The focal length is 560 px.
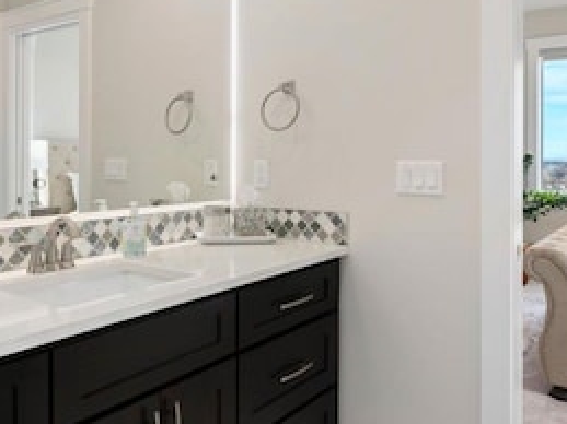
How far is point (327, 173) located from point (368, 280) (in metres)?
0.44

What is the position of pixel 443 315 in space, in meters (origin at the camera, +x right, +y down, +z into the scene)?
(0.54, 0.34, 2.02)

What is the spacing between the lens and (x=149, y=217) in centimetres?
213

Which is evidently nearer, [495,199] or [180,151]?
[495,199]

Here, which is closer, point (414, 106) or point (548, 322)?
point (414, 106)

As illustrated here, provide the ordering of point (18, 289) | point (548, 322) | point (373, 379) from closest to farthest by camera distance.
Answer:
point (18, 289) < point (373, 379) < point (548, 322)

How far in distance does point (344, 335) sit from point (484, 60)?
1.14 metres

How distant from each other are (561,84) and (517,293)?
4.41 meters

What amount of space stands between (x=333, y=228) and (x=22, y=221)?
114cm

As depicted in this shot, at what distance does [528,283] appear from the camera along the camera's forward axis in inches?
225

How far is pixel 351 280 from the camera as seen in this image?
2.20 m

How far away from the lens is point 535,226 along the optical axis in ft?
19.0

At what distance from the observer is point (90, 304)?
1.25 m

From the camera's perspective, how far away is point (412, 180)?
6.62 ft

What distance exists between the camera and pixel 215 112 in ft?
7.73

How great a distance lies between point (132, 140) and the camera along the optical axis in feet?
6.93

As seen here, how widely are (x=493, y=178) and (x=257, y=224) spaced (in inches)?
37.4

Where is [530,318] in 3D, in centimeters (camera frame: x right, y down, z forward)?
(180, 75, 438)

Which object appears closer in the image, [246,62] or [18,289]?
[18,289]

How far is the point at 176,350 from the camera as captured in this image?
1.44 m

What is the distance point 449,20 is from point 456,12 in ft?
0.11

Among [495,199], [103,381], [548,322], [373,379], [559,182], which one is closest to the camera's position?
[103,381]

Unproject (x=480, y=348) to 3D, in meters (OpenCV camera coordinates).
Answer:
(0.63, 0.43, 1.94)
